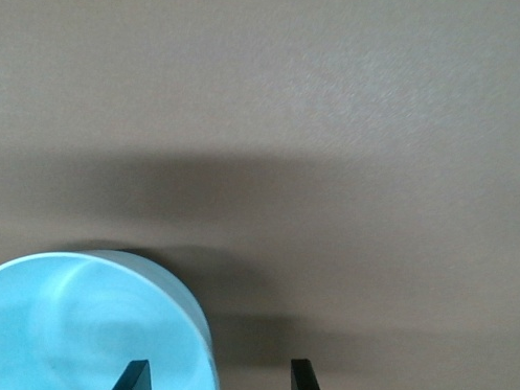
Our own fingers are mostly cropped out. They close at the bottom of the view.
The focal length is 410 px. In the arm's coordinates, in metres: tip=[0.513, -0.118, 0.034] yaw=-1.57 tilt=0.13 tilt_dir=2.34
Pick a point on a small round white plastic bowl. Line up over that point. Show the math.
Small round white plastic bowl: at (46, 330)
Going straight down, the gripper lands at: (234, 334)
Error right in the picture ≈ -0.090 m
Error up in the picture ≈ 0.008 m
Picture right, in the arm's axes = (cos(yaw), sin(yaw)) = (cos(-1.57), sin(-1.57)) = (0.001, -1.000)
Picture up, in the arm's axes = (-sin(yaw), cos(yaw)) = (1.000, 0.001)
Move = error right · picture right + error up · picture up = -0.090 · (0.001, -1.000) + 0.008 · (1.000, 0.001) = (0.008, 0.090) m
Target = tip + move = (0.513, -0.118) + (0.008, 0.090) = (0.521, -0.028) m
Distance to move = √(0.008² + 0.090²) = 0.090 m
Lined up to begin with (within 0.02 m)? 0.090 ≥ 0.02, so no
